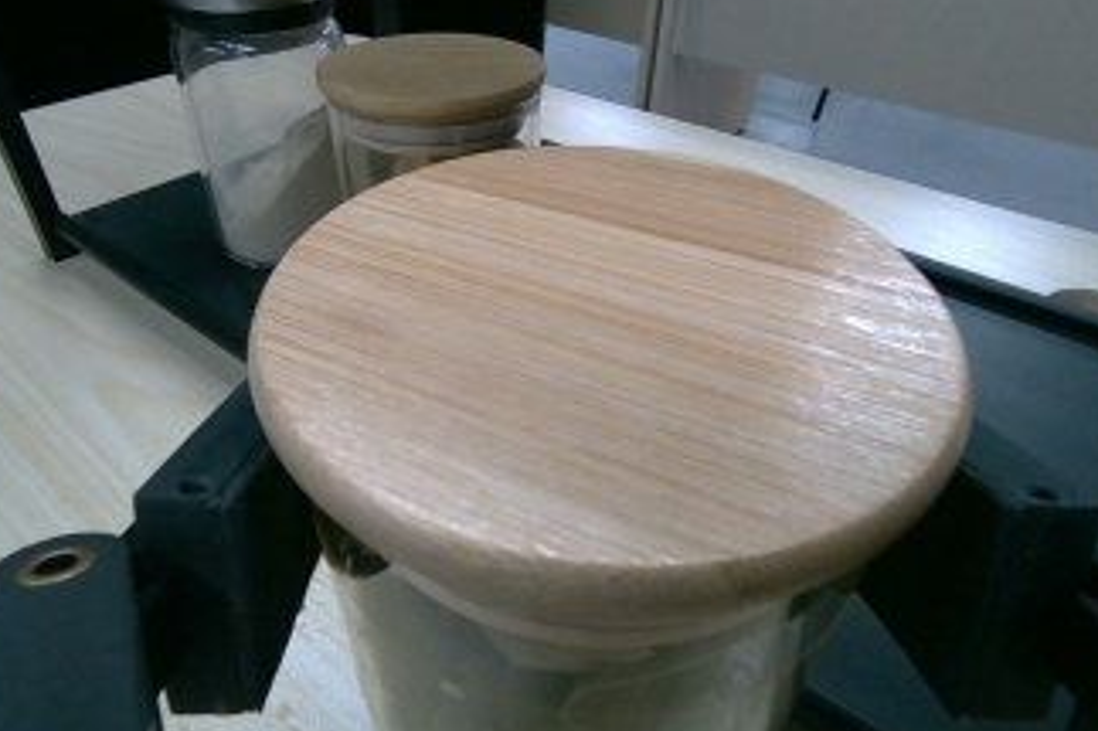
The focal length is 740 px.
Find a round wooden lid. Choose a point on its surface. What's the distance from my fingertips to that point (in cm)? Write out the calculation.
Where the fingertips would meet: at (564, 398), depth ~ 11.2 cm
Round wooden lid: at (610, 355), depth ~ 6.8 cm
Ahead = object depth - fingertip depth = 6.8 - 11.2 = -4.4 cm
Right of the fingertips ~ 0.1 cm
Down from the fingertips ~ -0.7 cm
Distance = sqrt(ahead**2 + right**2 + down**2) = sqrt((-4.4)**2 + 0.1**2 + (-0.7)**2) = 4.5 cm
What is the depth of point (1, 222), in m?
0.318
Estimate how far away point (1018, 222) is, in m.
0.349
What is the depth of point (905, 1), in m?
1.294
